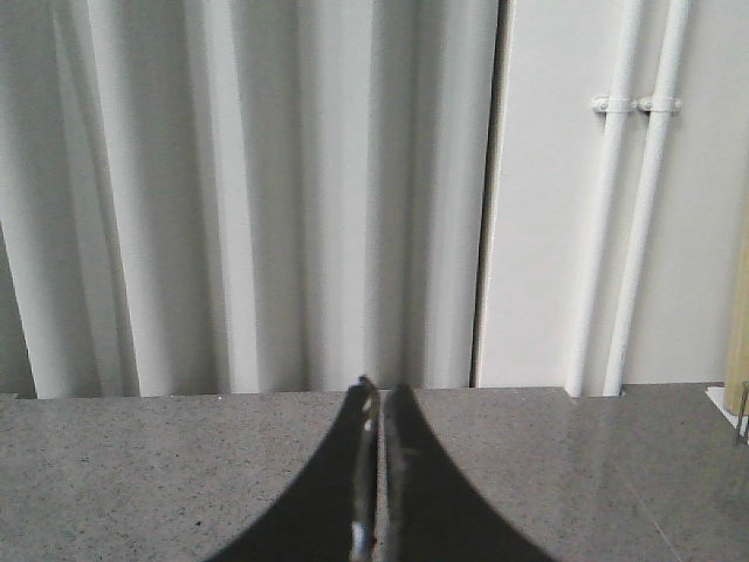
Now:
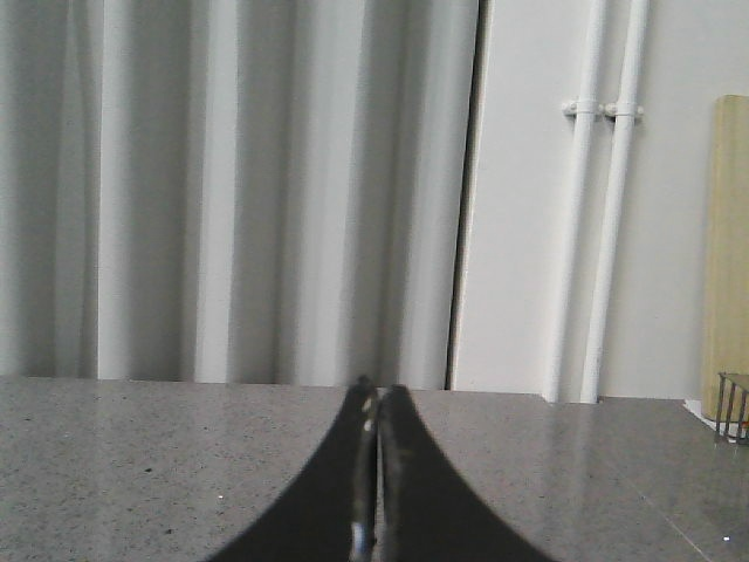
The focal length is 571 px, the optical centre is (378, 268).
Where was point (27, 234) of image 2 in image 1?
[52, 262]
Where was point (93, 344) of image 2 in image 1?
[131, 361]
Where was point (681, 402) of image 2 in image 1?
[705, 390]
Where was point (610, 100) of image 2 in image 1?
[644, 94]
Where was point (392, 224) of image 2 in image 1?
[413, 230]
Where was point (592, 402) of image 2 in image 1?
[616, 395]
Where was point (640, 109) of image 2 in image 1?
[678, 104]
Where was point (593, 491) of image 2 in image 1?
[612, 523]
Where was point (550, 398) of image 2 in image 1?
[573, 392]
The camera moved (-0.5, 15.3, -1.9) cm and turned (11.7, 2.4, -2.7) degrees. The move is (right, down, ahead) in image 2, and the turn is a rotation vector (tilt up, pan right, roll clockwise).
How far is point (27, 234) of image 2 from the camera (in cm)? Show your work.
Same point in image 1: (52, 262)
Lens distortion: small
Corrected for the turn = (52, 262) rotated by (-11.7, -2.4, 2.7) degrees = (12, 365)
Shift in y = 365 − 234 = 131 px
Pixels from centre = 365 − 268 = 97 px
Depth = (focal length × move down − pixels from centre × move ahead) / shift = (571 × 15.3 − 97 × (-1.9)) / 131 = (8736.3 − (-184.3)) / 131 = 8920.6 / 131 = 68.1 cm
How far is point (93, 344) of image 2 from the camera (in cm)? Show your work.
Same point in image 1: (131, 361)
Lens distortion: small
Corrected for the turn = (131, 361) rotated by (-11.7, -2.4, 2.7) degrees = (80, 476)
Shift in y = 476 − 344 = 132 px
Pixels from centre = 476 − 268 = 208 px
Depth = (focal length × move down − pixels from centre × move ahead) / shift = (571 × 15.3 − 208 × (-1.9)) / 132 = (8736.3 − (-395.2)) / 132 = 9131.5 / 132 = 69.2 cm
